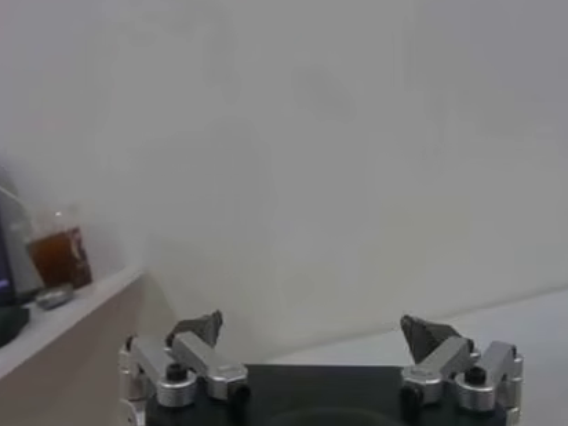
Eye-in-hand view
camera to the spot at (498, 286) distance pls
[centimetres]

Looking through the camera, the spot at (498, 286) is about 69.2 centimetres away.

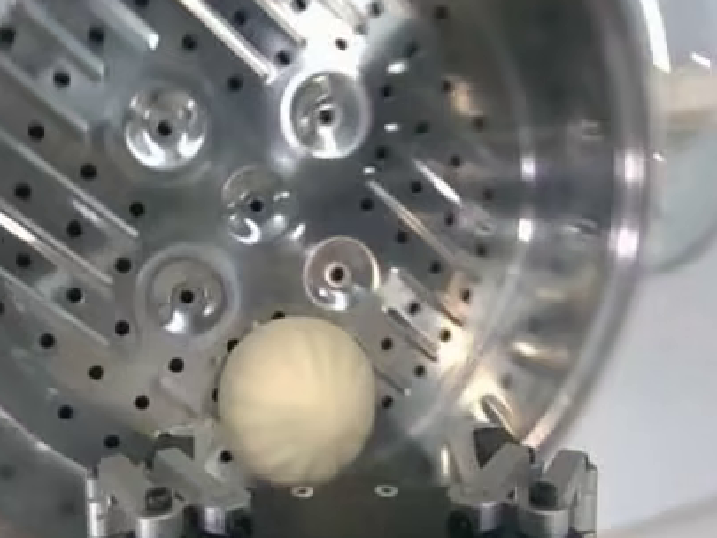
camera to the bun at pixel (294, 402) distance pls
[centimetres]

Looking through the camera, the bun at pixel (294, 402) is about 21.7 centimetres away.

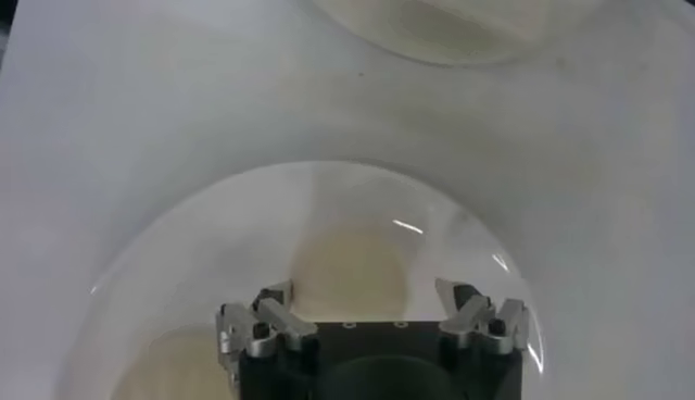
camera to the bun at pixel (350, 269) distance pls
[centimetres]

Looking through the camera, the bun at pixel (350, 269) is about 24.9 centimetres away.

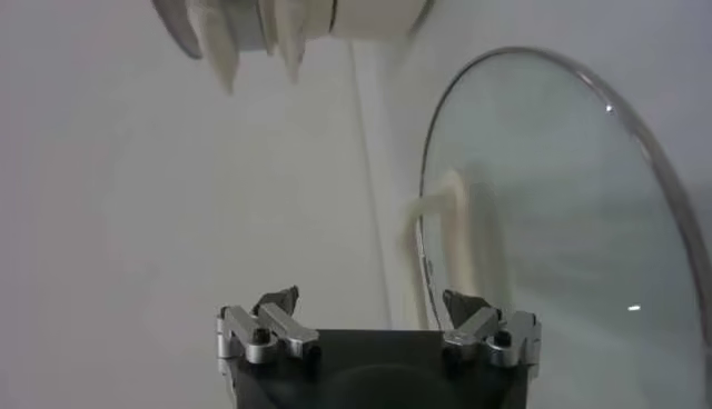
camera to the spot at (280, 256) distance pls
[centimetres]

Looking through the camera, the spot at (280, 256) is about 64.0 centimetres away.

